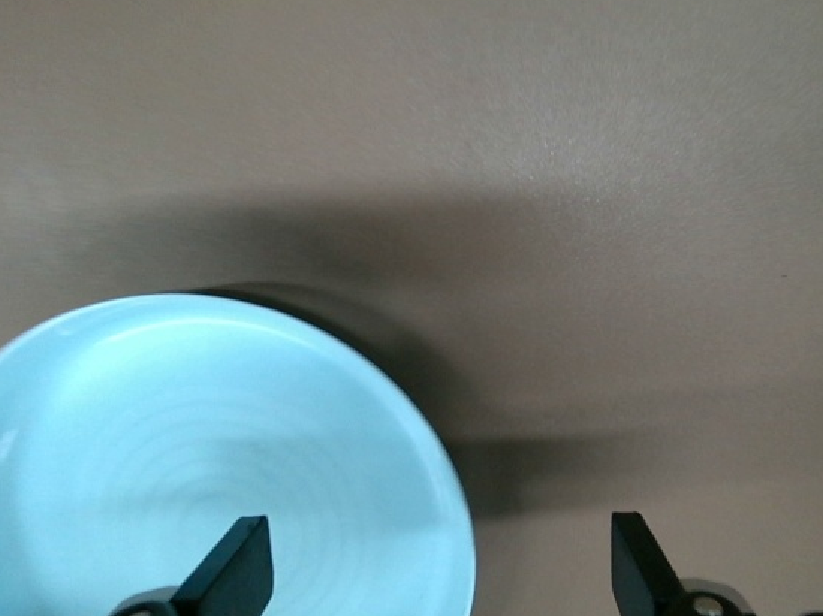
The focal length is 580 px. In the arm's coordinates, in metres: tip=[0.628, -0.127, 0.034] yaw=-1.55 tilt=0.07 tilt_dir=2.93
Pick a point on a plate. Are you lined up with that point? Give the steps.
Plate: at (162, 417)
Going straight down, the gripper lands at: (448, 474)
Gap right in the picture ≈ -0.101 m
Gap up in the picture ≈ 0.017 m
Picture right, in the arm's axes = (cos(yaw), sin(yaw)) = (cos(-1.55), sin(-1.55)) = (0.021, -1.000)
Picture up, in the arm's axes = (-sin(yaw), cos(yaw)) = (1.000, 0.021)
Move = gap right × picture right + gap up × picture up = -0.101 × (0.021, -1.000) + 0.017 × (1.000, 0.021) = (0.015, 0.101) m
Target = tip + move = (0.628, -0.127) + (0.015, 0.101) = (0.643, -0.026) m
Distance to move = √(0.015² + 0.101²) = 0.102 m
Lined up (within 0.02 m)? 0.102 ≥ 0.02, so no
